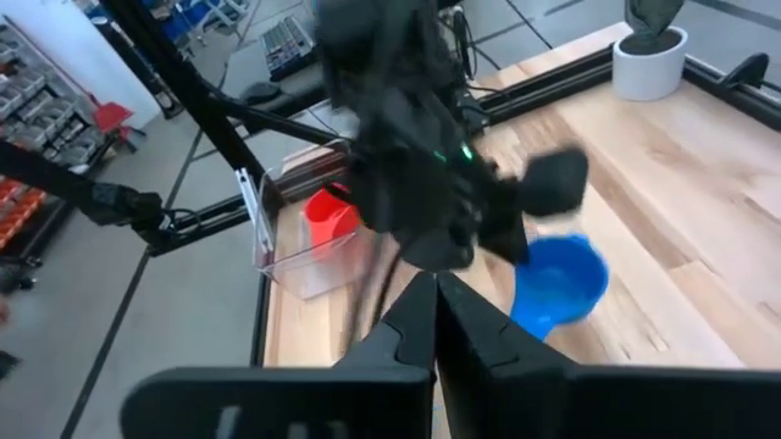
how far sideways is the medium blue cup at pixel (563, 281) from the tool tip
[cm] Right 14.6 cm
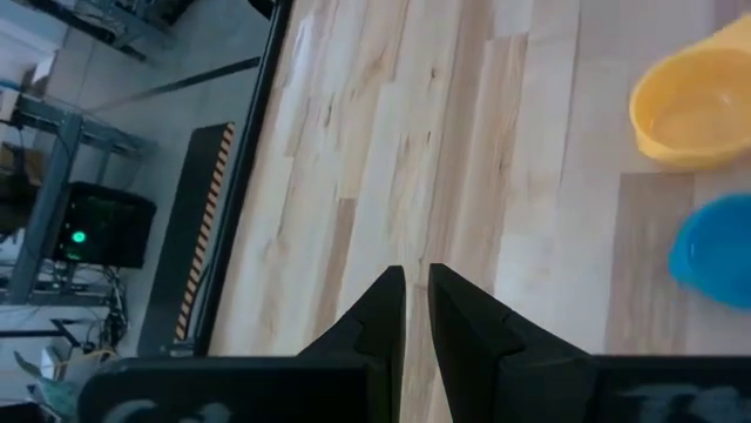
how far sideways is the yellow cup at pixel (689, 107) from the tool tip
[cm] Right 21.9 cm
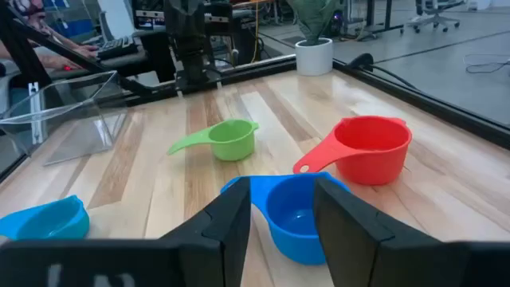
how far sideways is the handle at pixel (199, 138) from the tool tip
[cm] Left 9.6 cm
